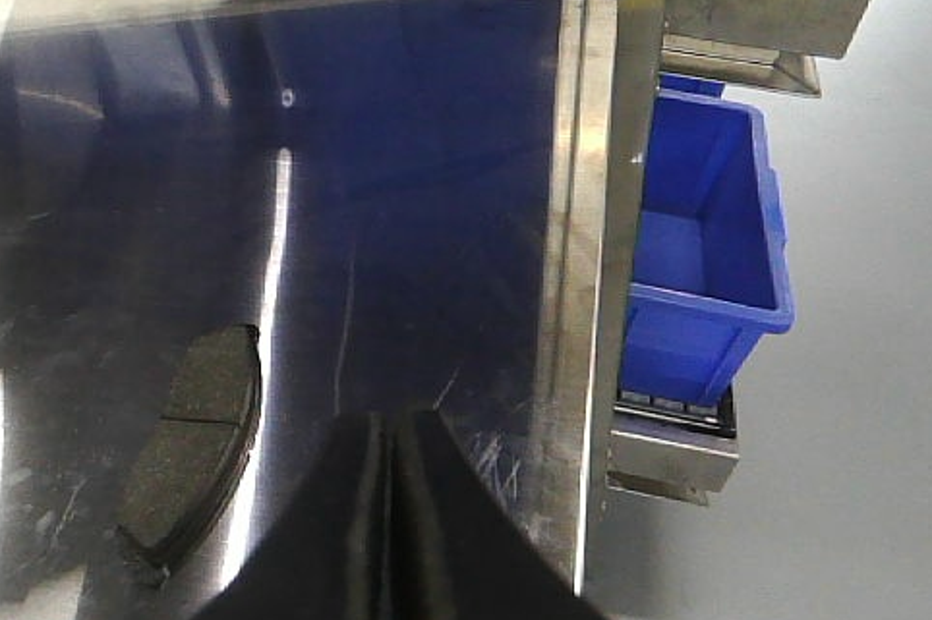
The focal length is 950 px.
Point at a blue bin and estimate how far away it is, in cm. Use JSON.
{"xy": [699, 163], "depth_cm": 121.8}
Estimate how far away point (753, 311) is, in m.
0.927
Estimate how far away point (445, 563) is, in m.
0.082
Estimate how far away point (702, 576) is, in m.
1.128
